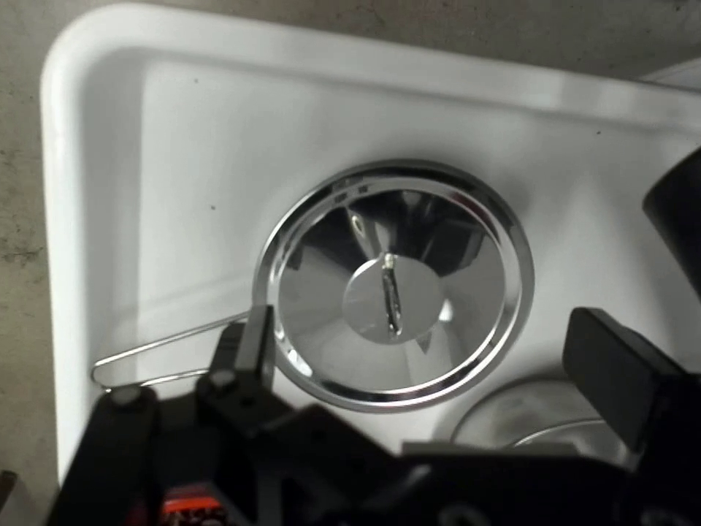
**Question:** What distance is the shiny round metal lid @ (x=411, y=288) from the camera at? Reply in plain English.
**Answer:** I'd say 19.2 cm.

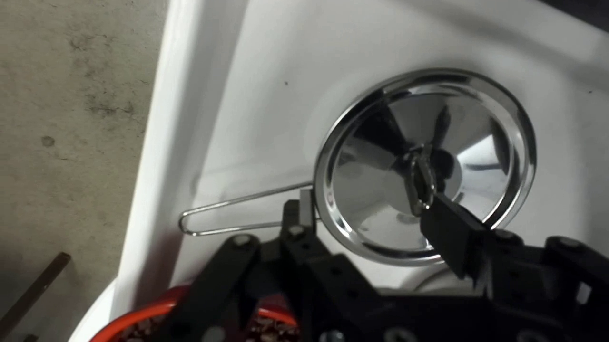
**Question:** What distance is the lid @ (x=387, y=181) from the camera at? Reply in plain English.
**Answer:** I'd say 17.4 cm.

